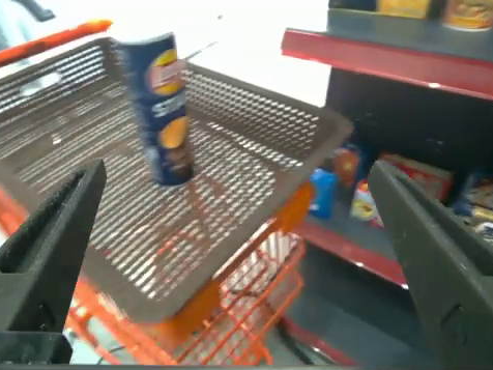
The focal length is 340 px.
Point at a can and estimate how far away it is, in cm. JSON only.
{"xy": [153, 67], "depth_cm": 36.0}
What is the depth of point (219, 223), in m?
0.432
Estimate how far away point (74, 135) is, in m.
0.564
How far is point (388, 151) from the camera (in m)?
0.696
